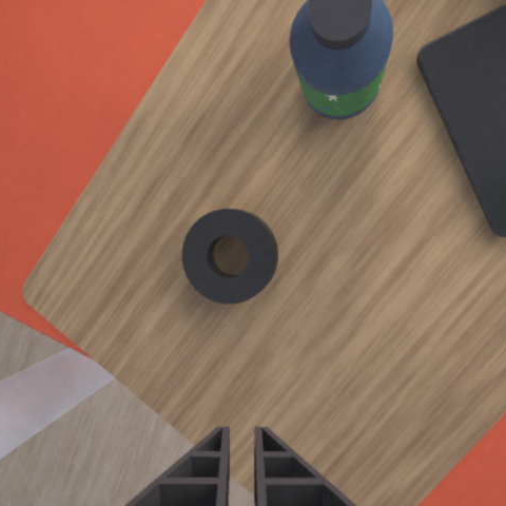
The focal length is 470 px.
### how far left or right do the fingers have to go to be in line with the bottle
Give it in millimeters.
50 to the right

### Estimate the left/right move needed to align the gripper with the roll of tape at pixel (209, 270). Give it in millimeters.
26 to the left

### Would the jaws have to travel up or down in the wrist-cam image to be aimed directly at the bottle?
up

### How far is the spot at pixel (483, 297) from the end effector fingertips, in millimeters?
262

### What planar nudge makes the fingers point straight at the spot at pixel (485, 459), in millimeters?
177 to the right; 150 down

